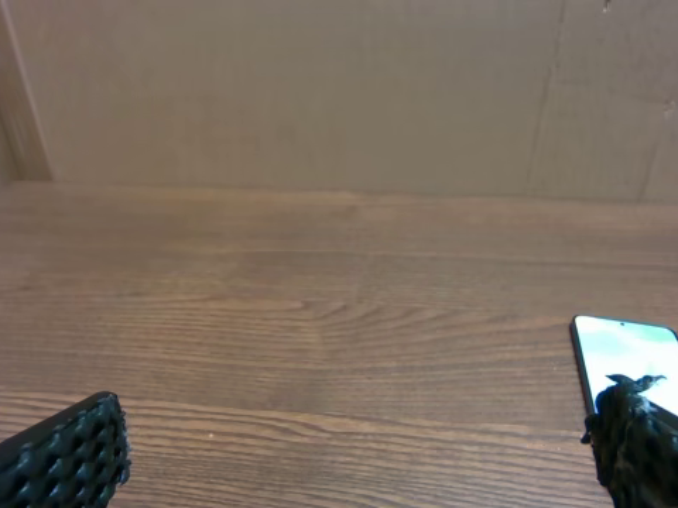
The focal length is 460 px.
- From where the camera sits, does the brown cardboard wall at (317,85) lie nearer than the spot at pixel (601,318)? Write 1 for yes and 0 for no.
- 0
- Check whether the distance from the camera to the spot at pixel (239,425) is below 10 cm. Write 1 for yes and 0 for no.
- 0
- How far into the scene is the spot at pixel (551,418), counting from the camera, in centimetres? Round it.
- 29 cm
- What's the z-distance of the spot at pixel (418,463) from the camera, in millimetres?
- 270 mm
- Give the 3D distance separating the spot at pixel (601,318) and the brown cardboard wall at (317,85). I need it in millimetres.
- 405 mm
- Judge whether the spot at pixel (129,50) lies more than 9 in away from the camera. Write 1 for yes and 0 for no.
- 1
